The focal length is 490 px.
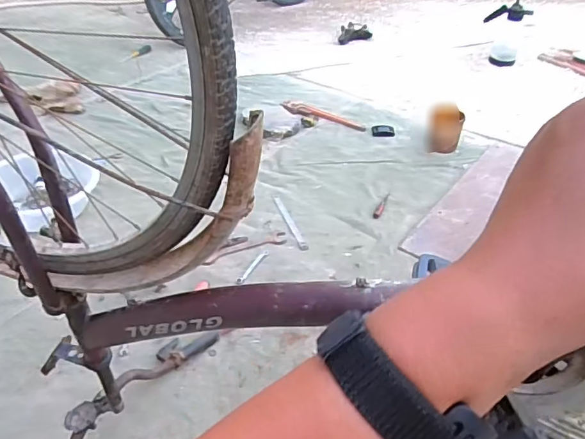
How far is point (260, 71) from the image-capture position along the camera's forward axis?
7.391 feet

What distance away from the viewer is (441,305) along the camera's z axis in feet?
0.574

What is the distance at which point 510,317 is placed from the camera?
0.165 m

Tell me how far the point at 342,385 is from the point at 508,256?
0.245ft

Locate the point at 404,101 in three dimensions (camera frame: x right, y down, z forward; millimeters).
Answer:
(493, -521, 2155)

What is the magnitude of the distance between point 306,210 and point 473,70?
4.674 ft

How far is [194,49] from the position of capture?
1.231ft

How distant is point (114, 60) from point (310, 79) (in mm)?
893

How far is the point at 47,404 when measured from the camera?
1029 millimetres

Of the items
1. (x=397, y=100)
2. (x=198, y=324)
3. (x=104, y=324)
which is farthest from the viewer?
(x=397, y=100)

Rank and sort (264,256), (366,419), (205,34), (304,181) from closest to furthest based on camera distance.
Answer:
(366,419)
(205,34)
(264,256)
(304,181)

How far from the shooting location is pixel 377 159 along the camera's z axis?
5.845ft

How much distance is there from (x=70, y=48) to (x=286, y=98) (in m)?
1.026

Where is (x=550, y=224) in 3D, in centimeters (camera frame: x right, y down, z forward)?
(8.9, 0.2, 16.8)

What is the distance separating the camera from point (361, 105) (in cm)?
202.1

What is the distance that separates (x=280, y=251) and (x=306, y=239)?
107 mm

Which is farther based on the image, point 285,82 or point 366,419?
point 285,82

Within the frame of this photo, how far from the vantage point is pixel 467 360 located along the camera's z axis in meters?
0.167

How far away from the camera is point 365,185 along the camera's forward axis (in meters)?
1.653

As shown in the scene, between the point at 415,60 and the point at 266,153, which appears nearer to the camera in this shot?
the point at 266,153

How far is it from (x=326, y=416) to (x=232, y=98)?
0.960 ft

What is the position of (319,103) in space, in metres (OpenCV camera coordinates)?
(0.110, -0.465, 1.965)

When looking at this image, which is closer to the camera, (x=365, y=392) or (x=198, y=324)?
(x=365, y=392)
